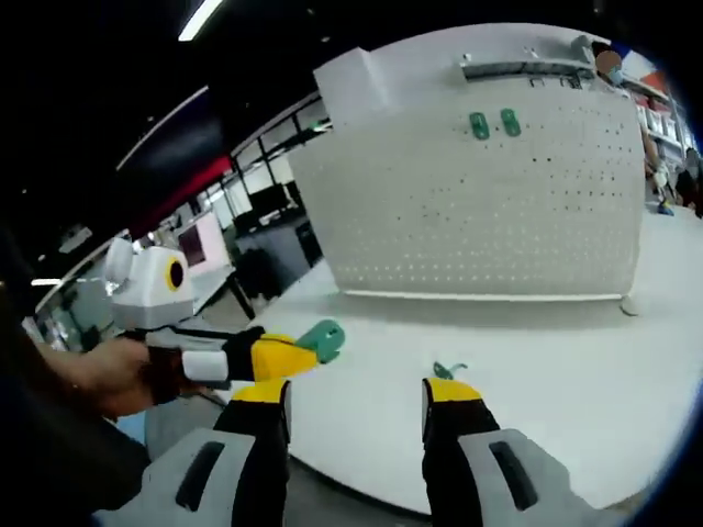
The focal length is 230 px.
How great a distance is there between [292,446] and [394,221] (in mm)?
418

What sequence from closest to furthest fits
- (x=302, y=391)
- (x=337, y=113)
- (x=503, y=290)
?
(x=302, y=391) → (x=503, y=290) → (x=337, y=113)

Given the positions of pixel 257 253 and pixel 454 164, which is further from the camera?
pixel 257 253

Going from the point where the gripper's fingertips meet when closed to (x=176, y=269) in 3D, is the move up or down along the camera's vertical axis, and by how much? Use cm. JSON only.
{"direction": "up", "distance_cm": 5.8}

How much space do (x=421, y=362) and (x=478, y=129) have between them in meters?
0.372

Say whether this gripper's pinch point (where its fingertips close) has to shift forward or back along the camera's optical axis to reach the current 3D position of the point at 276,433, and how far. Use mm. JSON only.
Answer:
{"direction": "back", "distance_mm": 66}

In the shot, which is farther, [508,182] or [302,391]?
[302,391]

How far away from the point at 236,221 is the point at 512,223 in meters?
3.082

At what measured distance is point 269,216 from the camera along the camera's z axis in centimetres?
296.3

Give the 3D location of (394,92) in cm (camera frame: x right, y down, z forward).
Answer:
(47.0, -217.4, 217.5)

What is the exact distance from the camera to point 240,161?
4.466m

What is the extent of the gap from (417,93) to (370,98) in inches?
22.22

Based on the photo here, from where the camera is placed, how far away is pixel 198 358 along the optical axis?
0.395ft

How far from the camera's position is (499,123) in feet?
0.794

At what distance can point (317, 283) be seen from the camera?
713mm

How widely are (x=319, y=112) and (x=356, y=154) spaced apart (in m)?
3.793

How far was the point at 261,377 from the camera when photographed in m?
0.139

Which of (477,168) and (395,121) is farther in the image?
(395,121)

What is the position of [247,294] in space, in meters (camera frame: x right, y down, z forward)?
(-1.373, 0.286, 2.726)

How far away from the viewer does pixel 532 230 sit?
29.7 cm

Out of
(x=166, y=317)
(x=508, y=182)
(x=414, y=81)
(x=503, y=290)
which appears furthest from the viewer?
(x=414, y=81)

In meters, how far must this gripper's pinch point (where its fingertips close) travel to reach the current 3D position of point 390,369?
0.242

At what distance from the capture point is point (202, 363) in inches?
4.78

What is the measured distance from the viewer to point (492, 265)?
36.7cm

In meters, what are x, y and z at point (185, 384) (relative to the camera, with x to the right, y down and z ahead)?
(-0.131, 0.086, 0.127)

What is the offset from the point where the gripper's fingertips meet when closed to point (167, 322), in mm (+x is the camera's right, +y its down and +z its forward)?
(-173, -13, 20)

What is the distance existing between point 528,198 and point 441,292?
257 mm
